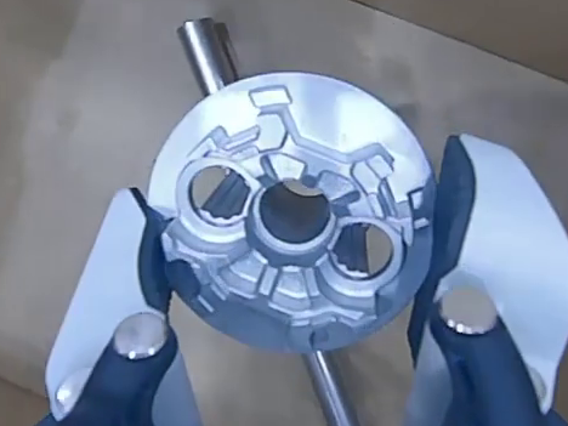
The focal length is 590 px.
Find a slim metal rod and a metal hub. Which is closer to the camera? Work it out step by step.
Slim metal rod: pixel (204, 40), depth ≈ 23.9 cm
Metal hub: pixel (312, 152), depth ≈ 11.0 cm
Comparison: 11.0 < 23.9
Answer: metal hub
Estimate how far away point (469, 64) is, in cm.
24.9
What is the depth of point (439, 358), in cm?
8.4
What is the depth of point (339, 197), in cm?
11.0
